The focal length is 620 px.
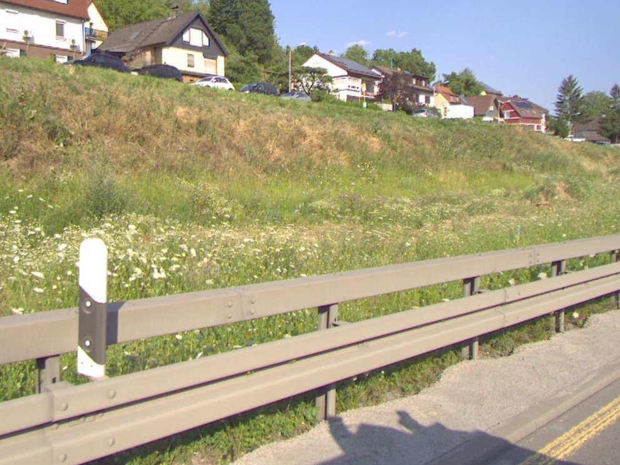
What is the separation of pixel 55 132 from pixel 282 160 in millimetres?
13075

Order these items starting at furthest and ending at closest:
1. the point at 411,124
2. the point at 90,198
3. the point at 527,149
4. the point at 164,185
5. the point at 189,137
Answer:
the point at 527,149 > the point at 411,124 > the point at 189,137 > the point at 164,185 > the point at 90,198

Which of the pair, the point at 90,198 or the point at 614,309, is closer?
the point at 614,309

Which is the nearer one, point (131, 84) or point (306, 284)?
point (306, 284)

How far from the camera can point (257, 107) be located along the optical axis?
35.0 meters

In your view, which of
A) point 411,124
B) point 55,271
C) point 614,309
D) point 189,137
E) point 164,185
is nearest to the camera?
point 55,271

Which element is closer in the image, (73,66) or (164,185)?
(164,185)

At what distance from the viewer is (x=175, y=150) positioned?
22.8 metres

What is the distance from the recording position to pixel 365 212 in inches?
834

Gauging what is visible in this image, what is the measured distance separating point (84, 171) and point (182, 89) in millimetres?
16152

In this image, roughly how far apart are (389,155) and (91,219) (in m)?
26.5

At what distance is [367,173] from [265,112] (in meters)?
6.79

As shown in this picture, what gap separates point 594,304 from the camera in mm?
8320

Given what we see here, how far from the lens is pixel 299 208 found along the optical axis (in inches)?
773

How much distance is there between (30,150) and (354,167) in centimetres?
1903

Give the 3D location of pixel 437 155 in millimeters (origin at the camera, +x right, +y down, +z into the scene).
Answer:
(7900, -4782, 41409)

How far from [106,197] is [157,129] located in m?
10.2

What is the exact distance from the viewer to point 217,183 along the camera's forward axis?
748 inches

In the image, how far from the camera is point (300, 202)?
69.7 feet

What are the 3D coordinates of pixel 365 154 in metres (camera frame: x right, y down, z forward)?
(3.03, -4.26, 35.74)

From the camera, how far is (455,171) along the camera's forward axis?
1640 inches

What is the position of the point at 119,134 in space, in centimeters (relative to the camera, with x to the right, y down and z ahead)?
(-640, -316, 2010)

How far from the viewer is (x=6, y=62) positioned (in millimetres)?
20752
